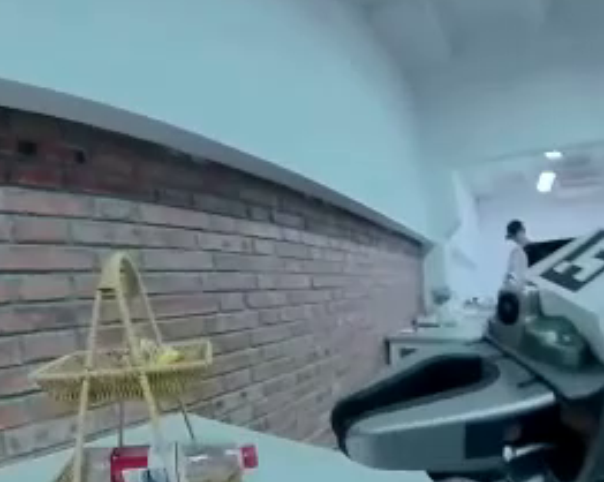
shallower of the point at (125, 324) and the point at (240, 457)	point at (125, 324)
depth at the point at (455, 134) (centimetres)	321.3
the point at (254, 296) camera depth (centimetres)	110.3
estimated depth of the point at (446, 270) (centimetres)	307.1
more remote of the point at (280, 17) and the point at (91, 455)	point at (280, 17)
